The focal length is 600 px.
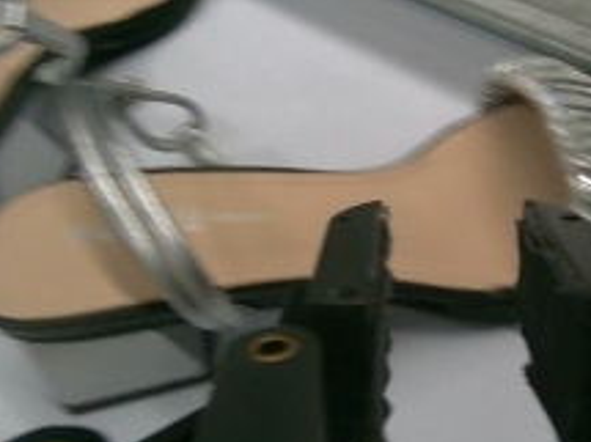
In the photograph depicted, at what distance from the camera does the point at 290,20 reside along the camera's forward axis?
1.027ft

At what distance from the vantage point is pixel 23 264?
17.3cm

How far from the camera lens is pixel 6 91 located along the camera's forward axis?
231 millimetres

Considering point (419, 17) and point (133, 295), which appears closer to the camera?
point (133, 295)

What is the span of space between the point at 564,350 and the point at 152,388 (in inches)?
5.93

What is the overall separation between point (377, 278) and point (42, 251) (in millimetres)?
121

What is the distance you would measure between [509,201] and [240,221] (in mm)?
89

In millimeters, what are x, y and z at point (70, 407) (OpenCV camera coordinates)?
(-68, 58, 199)

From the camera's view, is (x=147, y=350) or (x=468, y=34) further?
(x=468, y=34)

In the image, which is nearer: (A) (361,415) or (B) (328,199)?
(A) (361,415)

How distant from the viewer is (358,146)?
249 mm

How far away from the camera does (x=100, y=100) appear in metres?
0.167

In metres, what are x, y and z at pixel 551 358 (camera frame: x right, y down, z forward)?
(0.037, 0.020, 0.082)

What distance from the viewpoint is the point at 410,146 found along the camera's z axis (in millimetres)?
242

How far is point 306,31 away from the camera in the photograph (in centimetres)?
30.5

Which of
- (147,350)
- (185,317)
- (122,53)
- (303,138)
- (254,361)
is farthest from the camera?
(122,53)

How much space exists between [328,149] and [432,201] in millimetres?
69

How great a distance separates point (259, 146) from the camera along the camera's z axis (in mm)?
260

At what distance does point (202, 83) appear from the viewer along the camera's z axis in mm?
294

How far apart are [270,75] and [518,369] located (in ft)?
0.589

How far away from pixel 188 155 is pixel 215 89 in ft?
0.205

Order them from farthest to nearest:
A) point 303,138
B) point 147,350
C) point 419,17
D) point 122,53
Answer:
1. point 122,53
2. point 419,17
3. point 303,138
4. point 147,350

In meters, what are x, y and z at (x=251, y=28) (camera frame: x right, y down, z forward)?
(-0.021, -0.099, 0.315)
